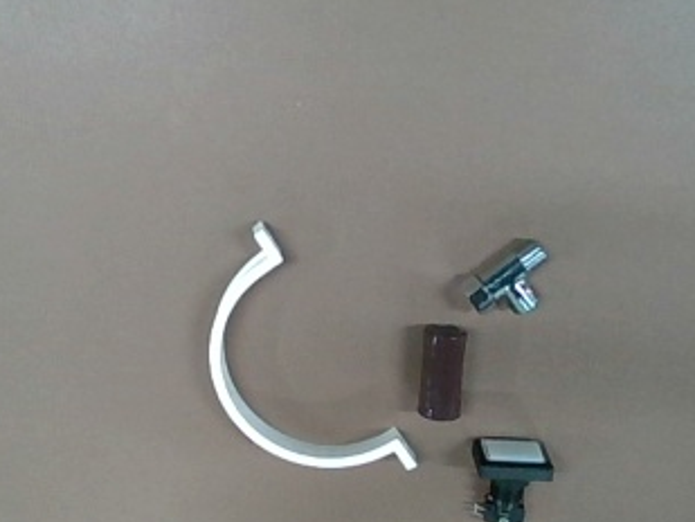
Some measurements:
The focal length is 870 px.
Query: Estimate depth: the point at (295, 336).
Result: Approximately 609 mm
Query: The white curved clip at (248, 419) is how far from the camera?
Result: Approximately 601 mm
Query: What's the distance from my viewpoint to the point at (64, 187)?
Result: Approximately 580 mm
Query: Please verify whether the lens is less than 890 mm from the point at (358, 367). True or false?
Result: True
Query: What is the true 3D distance from the white curved clip at (248, 419) to the point at (214, 25)?
Result: Approximately 266 mm
Query: From where this photo was taken, how far away is the point at (390, 379)?
Result: Approximately 618 mm
